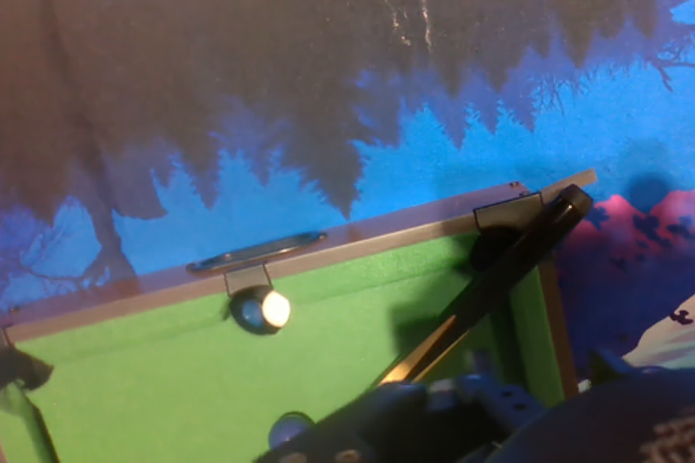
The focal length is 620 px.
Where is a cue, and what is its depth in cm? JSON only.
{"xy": [565, 212], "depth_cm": 32.6}
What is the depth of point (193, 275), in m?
0.381
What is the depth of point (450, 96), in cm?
40.6
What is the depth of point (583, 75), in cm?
40.5
